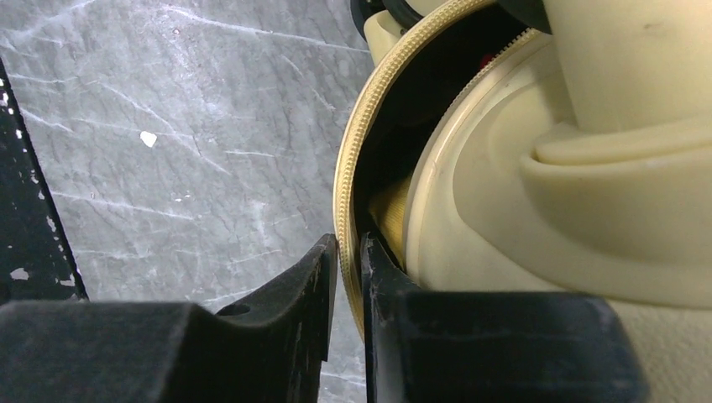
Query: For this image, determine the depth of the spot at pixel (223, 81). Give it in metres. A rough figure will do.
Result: From the lens, the spot at pixel (223, 81) is about 0.23 m away.
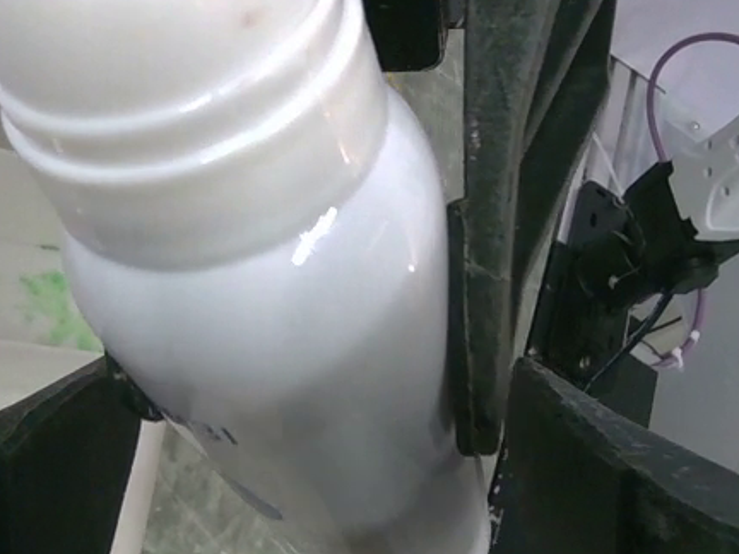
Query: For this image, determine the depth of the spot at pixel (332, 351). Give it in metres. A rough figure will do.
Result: From the lens, the spot at pixel (332, 351) is about 0.08 m away.
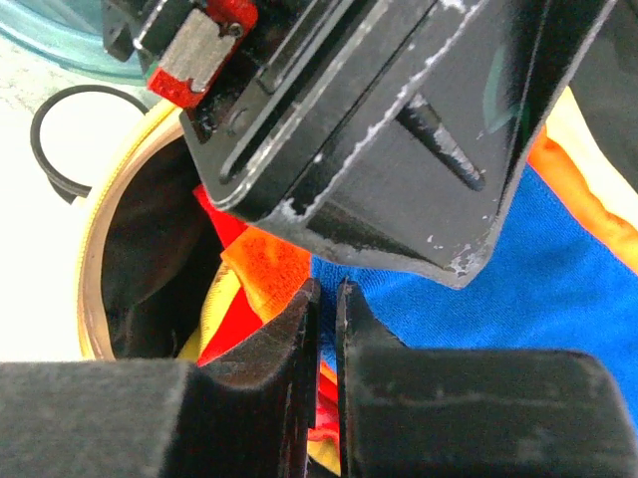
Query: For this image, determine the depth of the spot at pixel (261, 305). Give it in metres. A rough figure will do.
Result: From the lens, the spot at pixel (261, 305) is about 0.18 m away.
